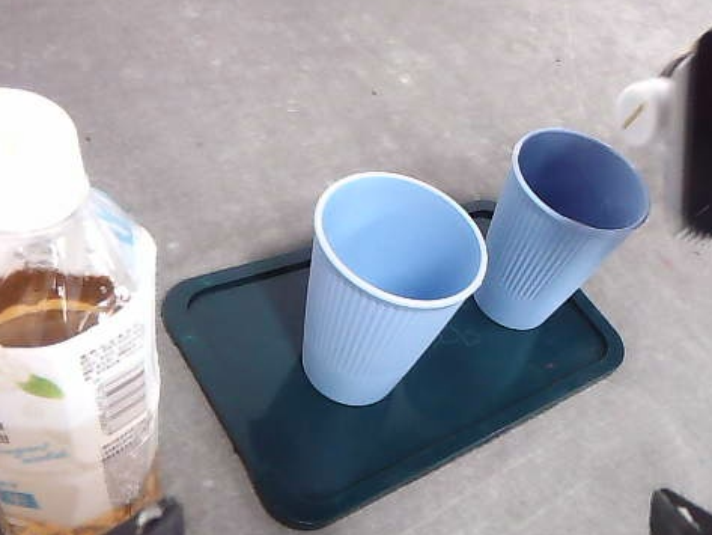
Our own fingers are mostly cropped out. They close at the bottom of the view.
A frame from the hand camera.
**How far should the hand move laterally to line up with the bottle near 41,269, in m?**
0.095 meters left

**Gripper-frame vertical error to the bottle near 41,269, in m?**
0.030 meters up

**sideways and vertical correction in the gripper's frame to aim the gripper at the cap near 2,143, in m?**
0.093 meters left / 0.060 meters up

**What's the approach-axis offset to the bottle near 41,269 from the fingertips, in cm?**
6.1 centimeters

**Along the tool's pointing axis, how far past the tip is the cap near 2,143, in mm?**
53 millimeters

